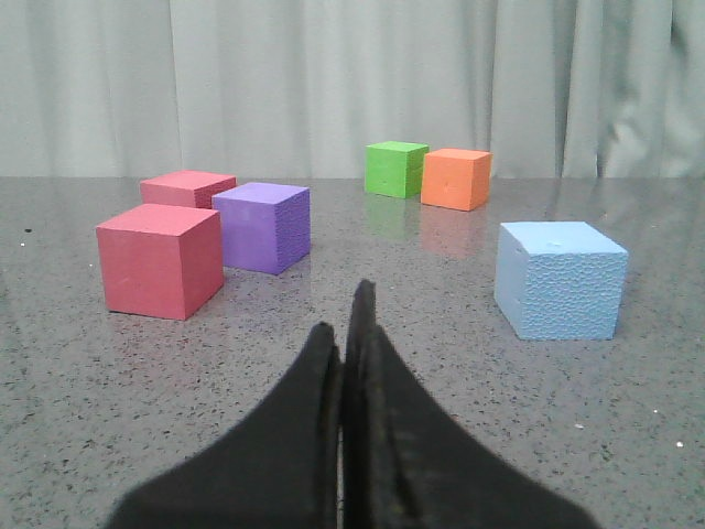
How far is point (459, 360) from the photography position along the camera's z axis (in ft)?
1.04

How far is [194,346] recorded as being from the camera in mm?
332

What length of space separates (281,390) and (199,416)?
20.1cm

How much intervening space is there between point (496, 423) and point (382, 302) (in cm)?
14.3

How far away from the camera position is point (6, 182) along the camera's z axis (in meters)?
0.74

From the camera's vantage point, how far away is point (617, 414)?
0.27m

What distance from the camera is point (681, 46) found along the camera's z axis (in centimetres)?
75.8

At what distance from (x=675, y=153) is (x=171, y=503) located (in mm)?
905

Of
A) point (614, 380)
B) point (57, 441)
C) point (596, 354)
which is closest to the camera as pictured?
point (57, 441)

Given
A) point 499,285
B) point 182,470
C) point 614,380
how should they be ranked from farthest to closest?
point 499,285
point 614,380
point 182,470

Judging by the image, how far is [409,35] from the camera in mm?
729

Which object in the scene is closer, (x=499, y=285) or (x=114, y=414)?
(x=114, y=414)

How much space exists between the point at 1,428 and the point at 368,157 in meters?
0.51

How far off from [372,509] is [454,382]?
24.0 centimetres

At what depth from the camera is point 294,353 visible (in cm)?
32.4

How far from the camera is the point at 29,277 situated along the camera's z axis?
43.2cm

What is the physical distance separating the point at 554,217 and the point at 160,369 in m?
0.45

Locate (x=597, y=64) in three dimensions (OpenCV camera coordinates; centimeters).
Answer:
(33.2, -23.9, 74.0)

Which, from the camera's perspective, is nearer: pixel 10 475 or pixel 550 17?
pixel 10 475

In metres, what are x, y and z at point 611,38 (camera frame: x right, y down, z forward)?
(0.358, -0.280, 0.754)

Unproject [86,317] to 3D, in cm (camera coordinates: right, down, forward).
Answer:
(-18.0, 5.3, 36.7)

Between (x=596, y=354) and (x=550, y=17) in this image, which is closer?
(x=596, y=354)

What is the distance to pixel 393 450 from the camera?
0.232 ft
